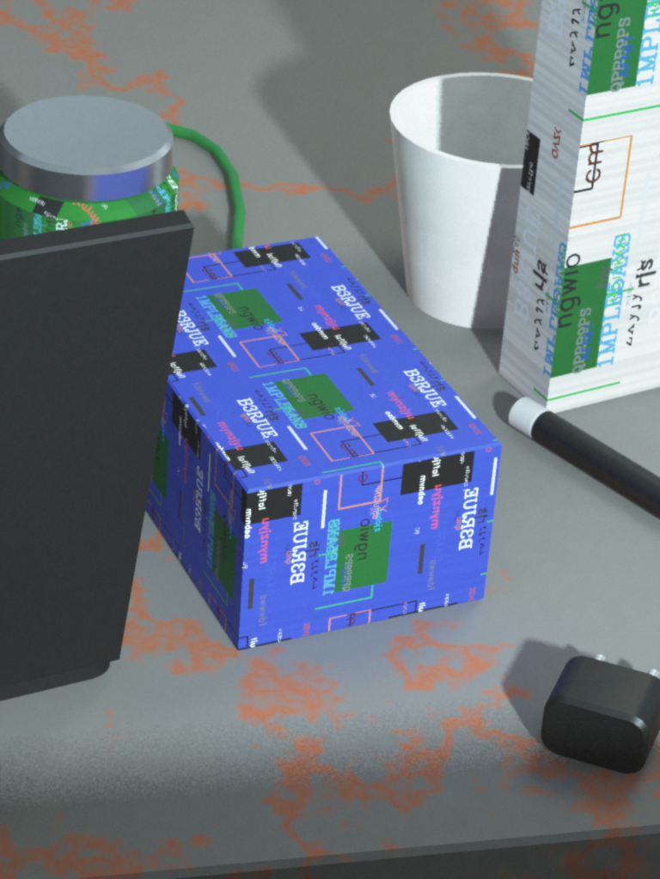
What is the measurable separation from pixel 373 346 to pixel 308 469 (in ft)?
0.285

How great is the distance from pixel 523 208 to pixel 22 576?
11.61 inches

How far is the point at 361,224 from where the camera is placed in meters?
1.179

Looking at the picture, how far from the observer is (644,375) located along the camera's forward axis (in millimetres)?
1068

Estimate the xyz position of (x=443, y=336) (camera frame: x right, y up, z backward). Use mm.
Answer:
(47, 43, -1099)

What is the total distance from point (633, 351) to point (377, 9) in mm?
389

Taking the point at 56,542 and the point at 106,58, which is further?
the point at 106,58

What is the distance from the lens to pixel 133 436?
2.650 ft

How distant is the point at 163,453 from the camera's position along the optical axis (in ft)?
3.104

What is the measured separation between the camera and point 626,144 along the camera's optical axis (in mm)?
998

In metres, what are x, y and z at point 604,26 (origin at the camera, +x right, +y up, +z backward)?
(0.100, 0.151, -0.963)

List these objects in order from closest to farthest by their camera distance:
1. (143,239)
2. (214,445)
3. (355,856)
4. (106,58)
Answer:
(143,239) < (355,856) < (214,445) < (106,58)

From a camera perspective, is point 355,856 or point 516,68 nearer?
point 355,856

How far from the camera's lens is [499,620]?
93.4 centimetres

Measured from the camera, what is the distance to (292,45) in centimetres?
133.7

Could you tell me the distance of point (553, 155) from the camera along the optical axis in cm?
100.4
